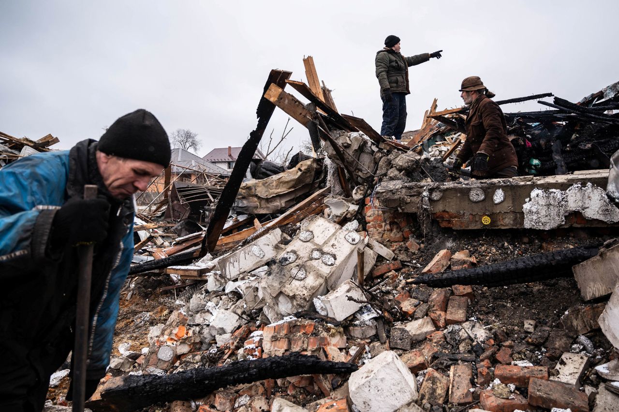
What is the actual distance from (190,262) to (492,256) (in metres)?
4.30

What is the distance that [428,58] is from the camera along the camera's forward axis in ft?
20.9

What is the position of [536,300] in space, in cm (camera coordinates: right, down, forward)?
(189, 79, 272)

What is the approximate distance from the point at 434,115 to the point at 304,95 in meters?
3.34

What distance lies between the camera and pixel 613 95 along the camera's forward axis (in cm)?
561

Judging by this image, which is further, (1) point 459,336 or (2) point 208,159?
(2) point 208,159

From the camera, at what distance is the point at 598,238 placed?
3.05 metres

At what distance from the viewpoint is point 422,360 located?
2350mm

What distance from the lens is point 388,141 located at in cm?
530

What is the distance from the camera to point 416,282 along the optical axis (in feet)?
9.92

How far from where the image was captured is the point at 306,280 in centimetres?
330

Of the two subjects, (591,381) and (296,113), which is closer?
(591,381)

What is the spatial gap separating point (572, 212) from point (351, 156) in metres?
2.79

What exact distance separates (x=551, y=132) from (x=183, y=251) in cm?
643

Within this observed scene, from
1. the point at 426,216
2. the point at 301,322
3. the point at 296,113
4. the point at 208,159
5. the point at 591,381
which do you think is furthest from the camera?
the point at 208,159

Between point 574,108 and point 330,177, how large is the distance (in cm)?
390

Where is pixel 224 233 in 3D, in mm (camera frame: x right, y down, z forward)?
(-1575, 512, 6043)

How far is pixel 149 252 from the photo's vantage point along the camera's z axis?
6.34 m

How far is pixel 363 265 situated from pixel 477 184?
1441 millimetres

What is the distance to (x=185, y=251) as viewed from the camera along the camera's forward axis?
223 inches

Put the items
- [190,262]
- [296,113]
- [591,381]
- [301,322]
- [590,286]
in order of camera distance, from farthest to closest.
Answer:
[190,262]
[296,113]
[301,322]
[590,286]
[591,381]

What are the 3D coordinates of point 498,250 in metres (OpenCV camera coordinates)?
(1.93, 0.45, 3.31)

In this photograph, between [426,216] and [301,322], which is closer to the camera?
[301,322]
